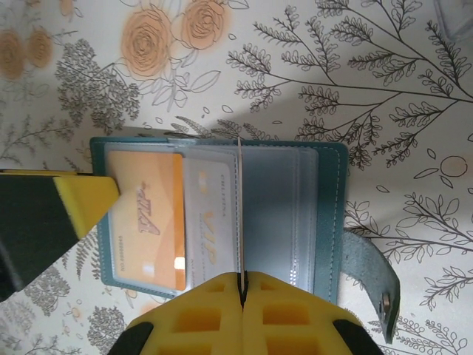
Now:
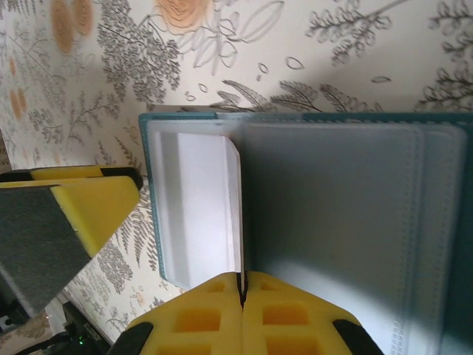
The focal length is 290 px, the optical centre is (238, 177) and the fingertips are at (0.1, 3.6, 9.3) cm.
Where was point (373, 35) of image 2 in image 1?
[272, 98]
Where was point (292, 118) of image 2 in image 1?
[226, 143]
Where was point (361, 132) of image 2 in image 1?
[268, 152]
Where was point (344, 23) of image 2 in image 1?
[256, 89]
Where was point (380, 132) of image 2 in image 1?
[278, 151]
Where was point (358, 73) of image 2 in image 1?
[264, 118]
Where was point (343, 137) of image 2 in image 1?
[257, 154]
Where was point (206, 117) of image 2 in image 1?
[159, 141]
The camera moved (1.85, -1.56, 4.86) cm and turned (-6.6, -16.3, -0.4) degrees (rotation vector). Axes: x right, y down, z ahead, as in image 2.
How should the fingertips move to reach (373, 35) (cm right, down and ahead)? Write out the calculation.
Match in image 1: (272, 98)
Lens distortion: small
Without the rotation = (272, 98) rotated by (6.6, 16.3, 0.4) degrees = (365, 53)
Shift in y = 53 − 35 = 18 px
Pixels from centre = 53 − 177 = -124 px
Depth = (focal length × move down − pixels from centre × move ahead) ÷ shift = (290 × (-1.56) − (-124) × 4.86) ÷ 18 = (-452.4 − (-602.64)) ÷ 18 = 150.24 ÷ 18 = 8.3 cm
Right of the camera = (x − centre x) × depth ÷ focal length = (373 − 238) × 8.3 ÷ 290 = 3.9 cm
Down from the camera = (y − centre y) × depth ÷ focal length = (35 − 177) × 8.3 ÷ 290 = -4.1 cm
From the fingertips = (right, down, depth) − fingertips = (3.9, -4.1, 8.3) − (0.1, 3.6, 9.3) = (3.8, -7.7, -1.0) cm
Between the fingers? no
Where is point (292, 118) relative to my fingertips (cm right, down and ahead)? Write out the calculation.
Match in image 1: (226, 143)
Lens distortion: small
Without the rotation = (226, 143) rotated by (6.6, 16.3, 0.4) degrees = (311, 107)
Shift in x = 311 − 292 = 19 px
Pixels from centre = 311 − 238 = 73 px
Depth = (focal length × move right − pixels from centre × move ahead) ÷ shift = (290 × 1.85 − 73 × 4.86) ÷ 19 = (536.5 − 354.78) ÷ 19 = 181.72 ÷ 19 = 9.6 cm
Right of the camera = (x − centre x) × depth ÷ focal length = (292 − 238) × 9.6 ÷ 290 = 1.8 cm
Down from the camera = (y − centre y) × depth ÷ focal length = (118 − 177) × 9.6 ÷ 290 = -2.0 cm
From the fingertips = (right, down, depth) − fingertips = (1.8, -2.0, 9.6) − (0.1, 3.6, 9.3) = (1.7, -5.6, 0.3) cm
Between the fingers? no
